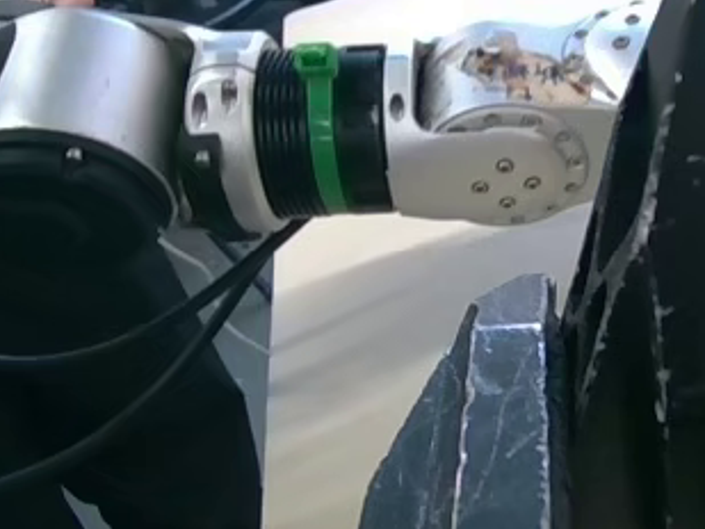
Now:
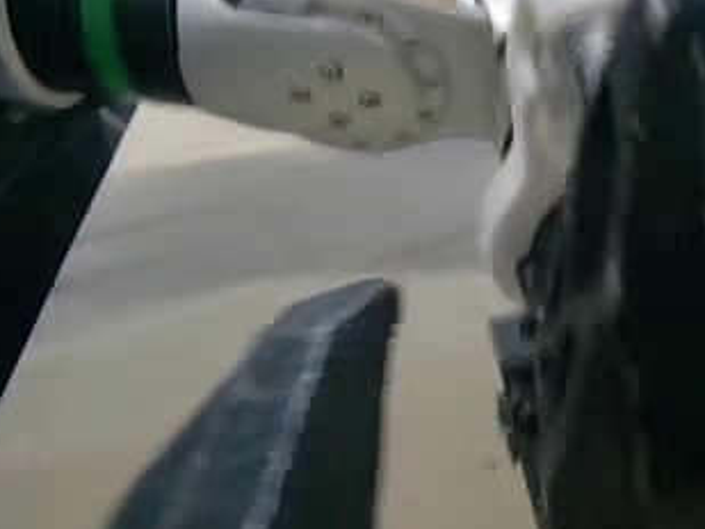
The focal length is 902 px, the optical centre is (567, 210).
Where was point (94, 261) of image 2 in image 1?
[296, 364]
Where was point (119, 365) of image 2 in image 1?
[351, 438]
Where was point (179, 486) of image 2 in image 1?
on the gripper
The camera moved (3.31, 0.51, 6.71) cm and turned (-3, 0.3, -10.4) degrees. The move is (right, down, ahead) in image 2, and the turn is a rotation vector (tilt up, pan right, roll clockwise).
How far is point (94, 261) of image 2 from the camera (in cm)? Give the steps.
Same point in image 1: (296, 364)
Lens distortion: small
Without the rotation = (296, 364) rotated by (3, -0.3, 10.4) degrees = (274, 265)
Shift in x = 274 - 94 = 180 px
Pixels from centre = 274 - 567 = -293 px
Depth = (focal length * move right - pixels from centre * move ahead) / shift = (902 * 3.31 - (-293) * 6.71) / 180 = (2985.62 - (-1966.03)) / 180 = 4951.65 / 180 = 27.5 cm
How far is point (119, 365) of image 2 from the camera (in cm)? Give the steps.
Same point in image 1: (351, 438)
Lens distortion: small
Without the rotation = (351, 438) rotated by (3, -0.3, 10.4) degrees = (315, 346)
Shift in x = 315 - 119 = 196 px
Pixels from centre = 315 - 567 = -252 px
Depth = (focal length * move right - pixels from centre * move ahead) / shift = (902 * 3.31 - (-252) * 6.71) / 196 = (2985.62 - (-1690.92)) / 196 = 4676.54 / 196 = 23.9 cm
